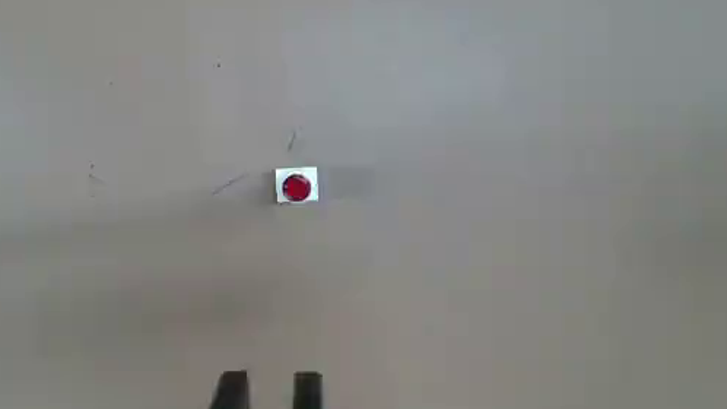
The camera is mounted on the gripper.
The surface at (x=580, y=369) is 0 cm above the table.
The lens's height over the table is 54 cm.
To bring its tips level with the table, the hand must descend 40 cm.
